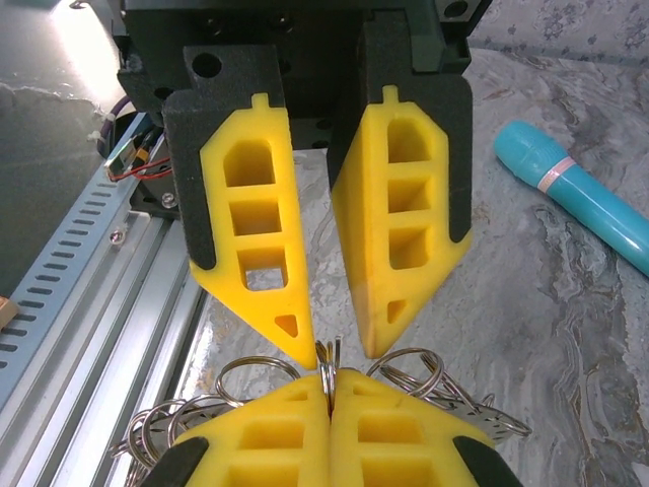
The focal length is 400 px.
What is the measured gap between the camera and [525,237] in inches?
13.60

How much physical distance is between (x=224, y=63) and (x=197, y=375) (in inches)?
8.71

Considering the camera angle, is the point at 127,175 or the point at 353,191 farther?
the point at 127,175

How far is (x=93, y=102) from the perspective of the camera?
1.382 feet

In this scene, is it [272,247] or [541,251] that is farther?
[541,251]

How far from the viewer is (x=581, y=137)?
439 mm

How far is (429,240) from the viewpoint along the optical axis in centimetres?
9.6

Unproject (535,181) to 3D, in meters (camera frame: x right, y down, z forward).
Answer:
(0.195, -0.058, 0.365)

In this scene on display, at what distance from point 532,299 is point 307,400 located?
0.284m

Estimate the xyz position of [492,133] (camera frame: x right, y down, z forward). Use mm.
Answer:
(183, -122, 433)

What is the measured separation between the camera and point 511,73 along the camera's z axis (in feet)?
1.688

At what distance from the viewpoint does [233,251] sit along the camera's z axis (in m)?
0.087

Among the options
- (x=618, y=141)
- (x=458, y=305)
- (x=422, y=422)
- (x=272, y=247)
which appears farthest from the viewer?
(x=618, y=141)

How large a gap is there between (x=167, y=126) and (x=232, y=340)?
0.213 m

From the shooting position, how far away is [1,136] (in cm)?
38.2

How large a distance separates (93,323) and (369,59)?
27.2 cm

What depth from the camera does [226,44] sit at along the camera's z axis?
9.2cm
